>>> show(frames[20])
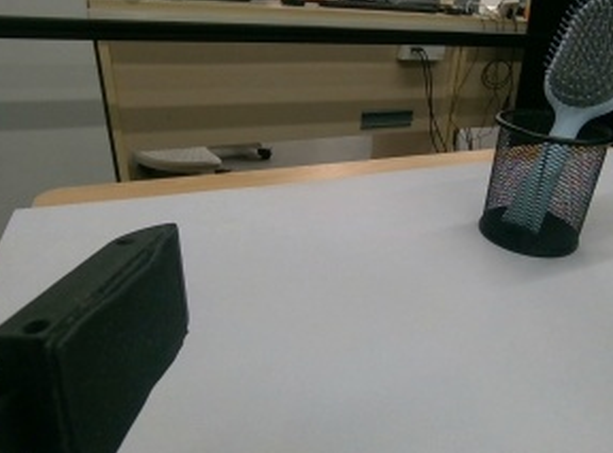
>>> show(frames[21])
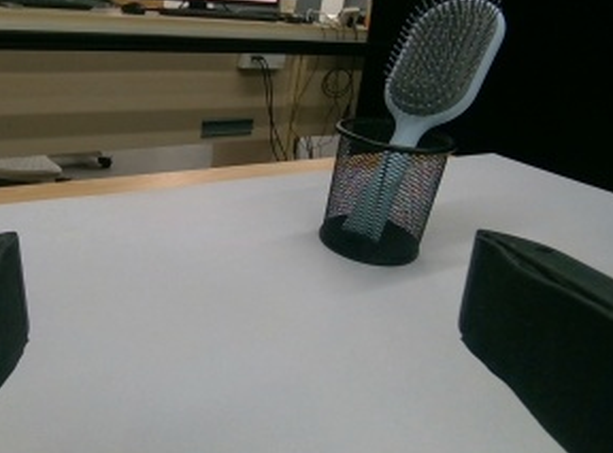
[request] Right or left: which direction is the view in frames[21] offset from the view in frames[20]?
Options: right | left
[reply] right
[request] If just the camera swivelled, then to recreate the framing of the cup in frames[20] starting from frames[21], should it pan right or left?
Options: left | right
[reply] left
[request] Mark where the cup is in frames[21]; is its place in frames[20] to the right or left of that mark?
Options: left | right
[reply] right
